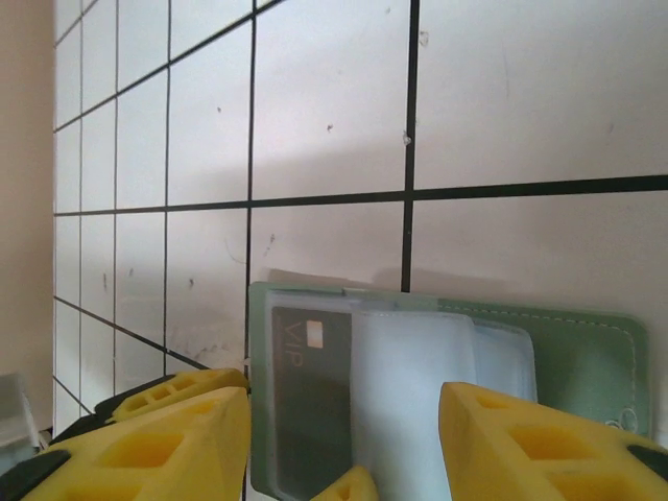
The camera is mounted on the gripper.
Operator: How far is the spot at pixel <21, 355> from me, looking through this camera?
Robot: About 52.2 cm.
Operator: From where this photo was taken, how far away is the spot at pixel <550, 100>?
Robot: About 11.8 cm.
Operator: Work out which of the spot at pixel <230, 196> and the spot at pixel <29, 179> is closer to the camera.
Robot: The spot at pixel <230, 196>.
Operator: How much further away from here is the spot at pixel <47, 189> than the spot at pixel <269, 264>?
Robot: About 31.6 cm.
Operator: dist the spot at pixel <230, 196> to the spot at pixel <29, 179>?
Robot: About 43.6 cm.
